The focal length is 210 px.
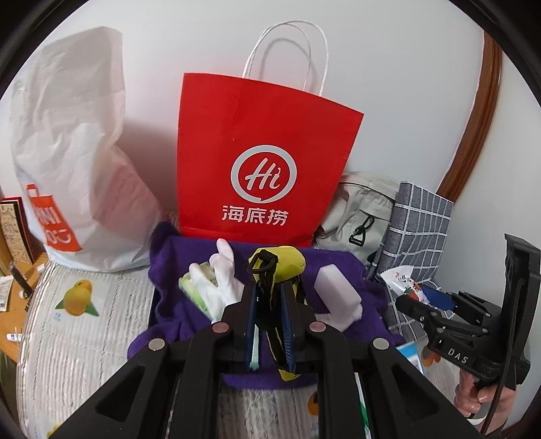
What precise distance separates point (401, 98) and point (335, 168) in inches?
11.08

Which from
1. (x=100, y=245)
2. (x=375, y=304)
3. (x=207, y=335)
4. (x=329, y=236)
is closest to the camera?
(x=207, y=335)

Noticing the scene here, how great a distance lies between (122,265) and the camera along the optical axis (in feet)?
0.81

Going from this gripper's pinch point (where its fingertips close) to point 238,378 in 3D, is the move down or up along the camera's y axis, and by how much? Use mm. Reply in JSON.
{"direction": "down", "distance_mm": 119}

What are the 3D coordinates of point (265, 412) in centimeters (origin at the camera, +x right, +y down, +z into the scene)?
(-0.2, 21.3, 18.1)

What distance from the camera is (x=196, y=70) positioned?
0.778 ft

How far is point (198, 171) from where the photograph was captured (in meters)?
0.24

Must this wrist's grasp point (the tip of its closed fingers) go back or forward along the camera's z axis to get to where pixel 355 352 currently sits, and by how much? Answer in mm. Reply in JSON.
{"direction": "back", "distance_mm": 68}

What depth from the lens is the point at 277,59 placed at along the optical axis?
24.8cm

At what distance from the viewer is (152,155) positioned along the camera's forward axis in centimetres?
31.4

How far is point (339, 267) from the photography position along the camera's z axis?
35.9 centimetres

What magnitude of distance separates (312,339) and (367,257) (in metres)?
0.37

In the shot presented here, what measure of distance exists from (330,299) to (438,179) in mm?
547

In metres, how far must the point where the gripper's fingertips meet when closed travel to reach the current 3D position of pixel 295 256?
0.03

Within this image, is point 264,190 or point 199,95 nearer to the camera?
point 199,95

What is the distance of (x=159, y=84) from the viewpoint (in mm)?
237

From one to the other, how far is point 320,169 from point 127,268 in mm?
317

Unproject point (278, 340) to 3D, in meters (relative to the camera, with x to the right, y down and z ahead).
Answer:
(0.007, 0.066, 0.118)

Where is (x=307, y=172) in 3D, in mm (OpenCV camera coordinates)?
(54, -83, 266)

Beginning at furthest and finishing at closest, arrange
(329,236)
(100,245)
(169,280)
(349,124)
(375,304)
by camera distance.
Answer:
(329,236) > (375,304) > (169,280) > (349,124) > (100,245)

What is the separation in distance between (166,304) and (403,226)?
376mm

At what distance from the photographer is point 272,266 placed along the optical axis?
0.399 ft

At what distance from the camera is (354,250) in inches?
14.76

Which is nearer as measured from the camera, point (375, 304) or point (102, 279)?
point (102, 279)

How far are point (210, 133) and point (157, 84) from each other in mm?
172

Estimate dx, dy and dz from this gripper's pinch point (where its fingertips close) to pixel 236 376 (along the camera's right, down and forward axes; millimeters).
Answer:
(-33, 117, 53)

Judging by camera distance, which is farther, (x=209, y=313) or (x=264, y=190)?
(x=264, y=190)
